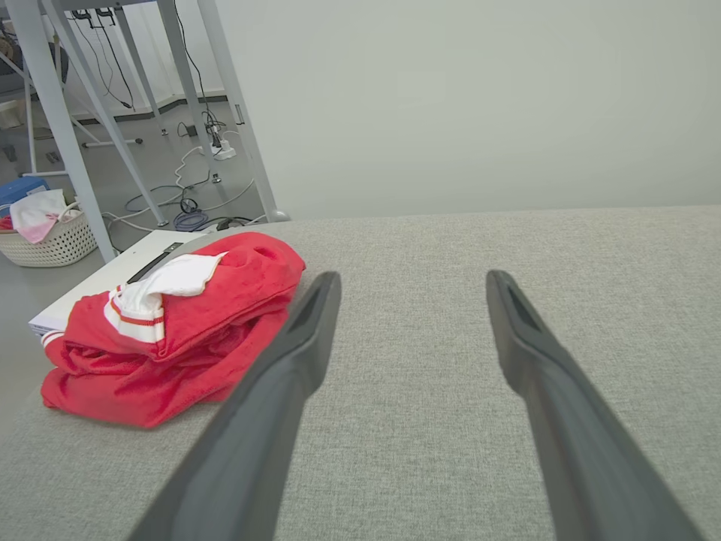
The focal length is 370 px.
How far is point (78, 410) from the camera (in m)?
0.250
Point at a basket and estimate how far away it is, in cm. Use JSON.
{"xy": [69, 243], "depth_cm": 109.0}
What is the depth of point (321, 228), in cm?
46.2
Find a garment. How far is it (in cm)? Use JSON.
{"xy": [132, 374], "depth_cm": 23.7}
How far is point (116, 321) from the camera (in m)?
0.262
